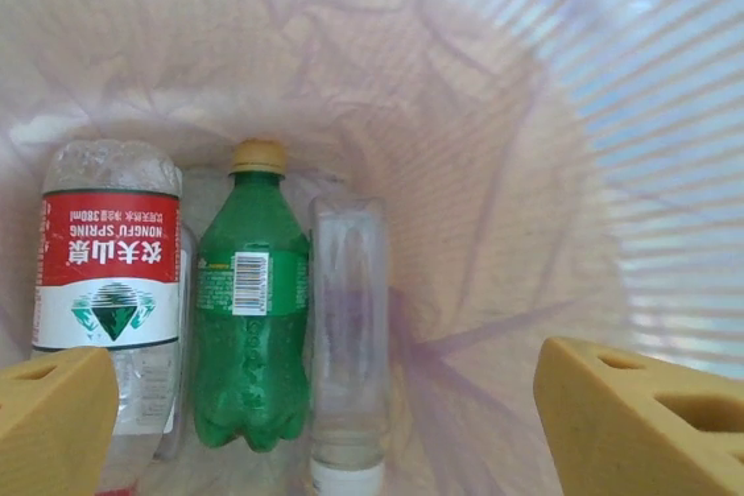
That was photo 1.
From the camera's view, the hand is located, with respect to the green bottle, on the right.
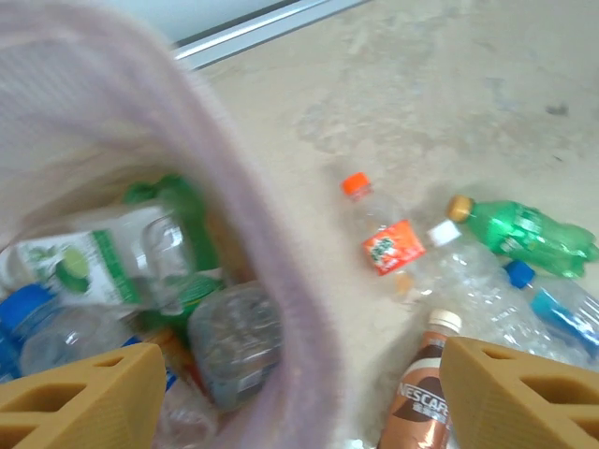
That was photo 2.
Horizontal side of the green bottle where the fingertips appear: left
